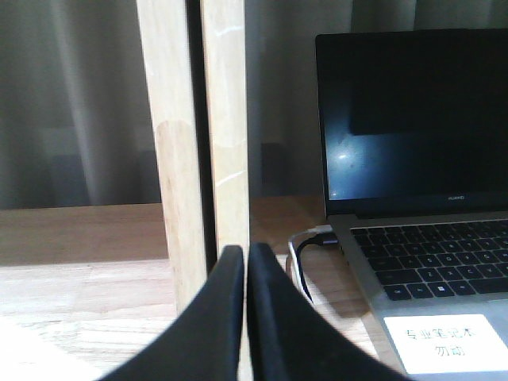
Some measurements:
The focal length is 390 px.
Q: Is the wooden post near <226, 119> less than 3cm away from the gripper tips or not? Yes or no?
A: no
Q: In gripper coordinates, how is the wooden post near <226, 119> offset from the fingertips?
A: left by 0.6cm / up by 3.5cm / forward by 5.0cm
